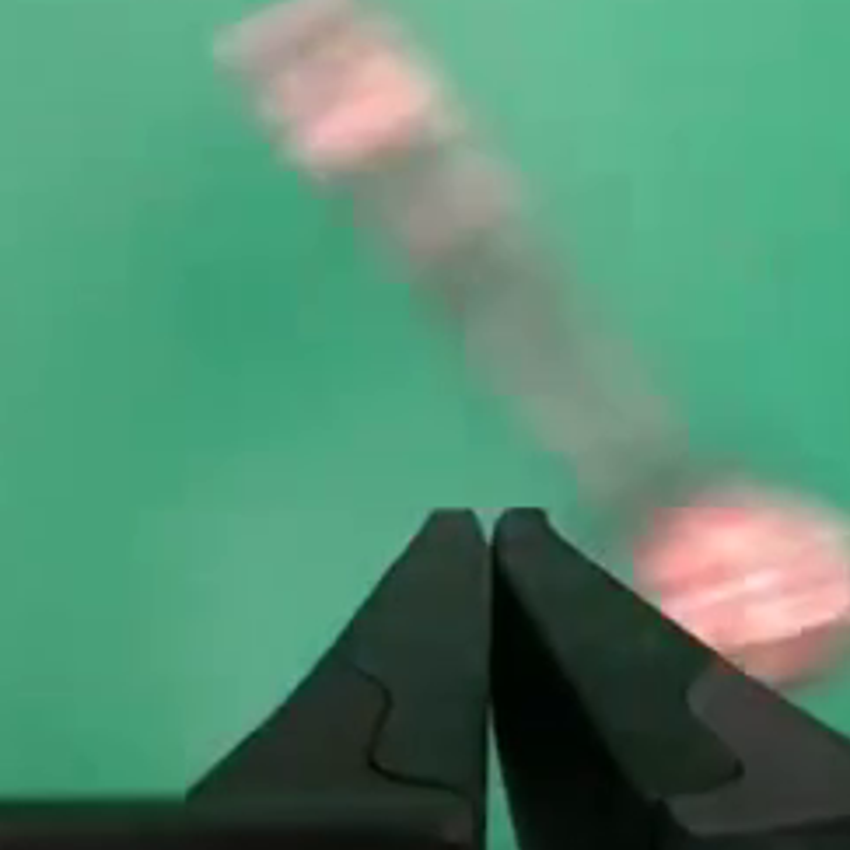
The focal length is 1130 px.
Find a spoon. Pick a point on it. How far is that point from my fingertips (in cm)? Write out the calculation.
Where the fingertips would meet: at (467, 549), depth ≈ 10.9 cm
Spoon: at (512, 355), depth ≈ 19.2 cm
Forward = object depth - fingertip depth = 19.2 - 10.9 = 8.3 cm
Right of the fingertips ≈ 1.6 cm
Down from the fingertips ≈ -1.9 cm
Distance = √(forward² + right² + down²) = √(8.3² + 1.6² + (-1.9)²) = 8.7 cm
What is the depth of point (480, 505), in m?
0.196
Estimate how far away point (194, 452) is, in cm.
18.8
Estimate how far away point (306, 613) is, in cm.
19.6
